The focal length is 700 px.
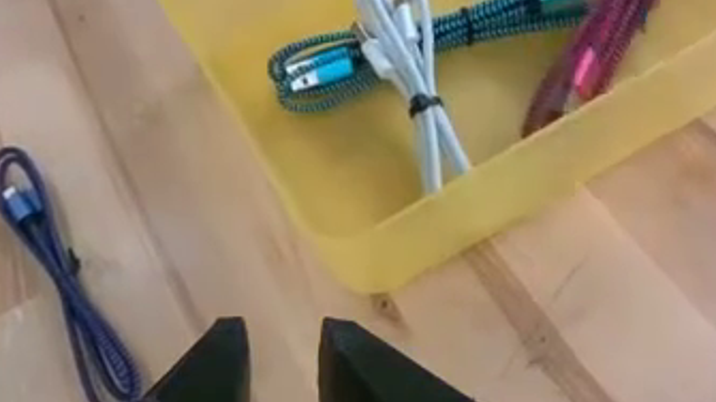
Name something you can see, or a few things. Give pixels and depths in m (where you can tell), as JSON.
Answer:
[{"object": "yellow bin", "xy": [576, 176], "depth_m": 0.282}, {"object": "white cord", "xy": [405, 58]}, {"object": "teal cord", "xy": [490, 22]}]

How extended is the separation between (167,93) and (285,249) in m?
0.112

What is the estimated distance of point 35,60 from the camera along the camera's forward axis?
0.371 metres

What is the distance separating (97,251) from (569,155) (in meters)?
0.199

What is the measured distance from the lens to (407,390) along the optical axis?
8.1 cm

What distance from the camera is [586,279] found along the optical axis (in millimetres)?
272

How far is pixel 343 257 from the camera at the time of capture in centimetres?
23.7

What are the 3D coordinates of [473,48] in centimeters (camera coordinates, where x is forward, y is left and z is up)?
(33.2, -5.0, 6.9)

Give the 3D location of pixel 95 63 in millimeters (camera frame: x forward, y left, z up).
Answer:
(363, 142, 75)

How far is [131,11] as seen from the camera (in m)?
0.378

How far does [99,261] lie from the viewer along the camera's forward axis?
0.984ft

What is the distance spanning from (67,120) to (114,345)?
0.451 ft

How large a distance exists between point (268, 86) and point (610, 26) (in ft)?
0.480

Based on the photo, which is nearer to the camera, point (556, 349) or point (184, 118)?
point (556, 349)

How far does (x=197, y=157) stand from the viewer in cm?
32.3

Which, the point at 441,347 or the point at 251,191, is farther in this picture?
the point at 251,191

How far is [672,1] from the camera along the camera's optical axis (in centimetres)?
33.2
